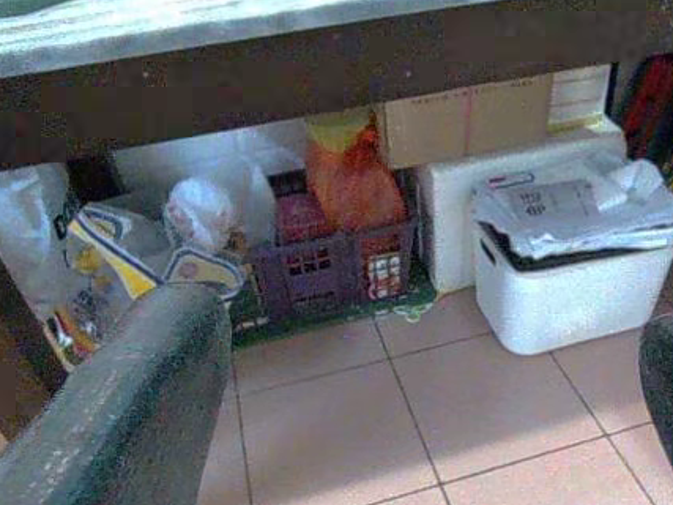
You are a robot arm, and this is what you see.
[INFO] closest between pixel [409, 67] and pixel [386, 321]: pixel [409, 67]
[INFO] the purple crate at [323, 265] vs pixel [248, 24] nearer camera: pixel [248, 24]
[INFO] distance from camera to pixel [147, 56]: 476 mm
[INFO] depth of pixel [478, 347]: 1074 mm
